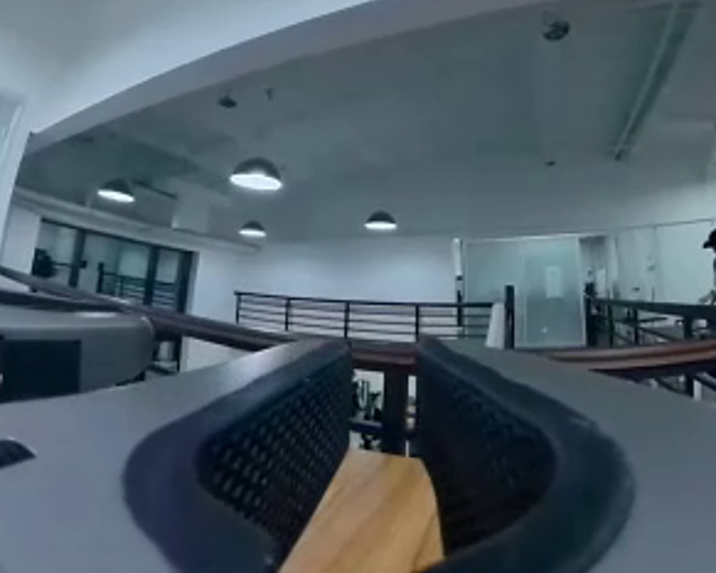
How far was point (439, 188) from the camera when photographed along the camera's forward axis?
641.2 centimetres

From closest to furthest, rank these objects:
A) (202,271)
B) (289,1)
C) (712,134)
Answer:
1. (289,1)
2. (712,134)
3. (202,271)

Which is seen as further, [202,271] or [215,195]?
[202,271]

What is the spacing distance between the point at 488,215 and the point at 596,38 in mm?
3750

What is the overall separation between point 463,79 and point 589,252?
448.8 centimetres

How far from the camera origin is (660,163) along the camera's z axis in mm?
5044

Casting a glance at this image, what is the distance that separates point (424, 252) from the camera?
6910 mm

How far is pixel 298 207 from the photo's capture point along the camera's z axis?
7218 millimetres

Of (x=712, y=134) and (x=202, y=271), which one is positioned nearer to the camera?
(x=712, y=134)

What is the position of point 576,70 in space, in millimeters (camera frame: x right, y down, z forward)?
(2447, -2228, 3166)

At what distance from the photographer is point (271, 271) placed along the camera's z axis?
7.827m

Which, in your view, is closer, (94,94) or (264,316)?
(94,94)

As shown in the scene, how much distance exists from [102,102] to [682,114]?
21.558 ft

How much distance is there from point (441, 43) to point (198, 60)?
252.8 cm

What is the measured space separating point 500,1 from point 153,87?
6.218ft

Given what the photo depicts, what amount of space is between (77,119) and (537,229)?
643.3 cm

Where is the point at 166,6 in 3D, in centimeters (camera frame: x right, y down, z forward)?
(-130.0, -167.6, 177.2)

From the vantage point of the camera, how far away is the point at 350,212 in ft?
22.747

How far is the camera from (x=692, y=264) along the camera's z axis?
5072mm

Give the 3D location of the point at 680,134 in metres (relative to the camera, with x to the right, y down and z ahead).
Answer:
(5.011, -1.964, 4.205)

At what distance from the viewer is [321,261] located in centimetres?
751.0

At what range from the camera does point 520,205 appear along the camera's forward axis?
19.791 ft

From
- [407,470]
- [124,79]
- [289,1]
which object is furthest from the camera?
[124,79]
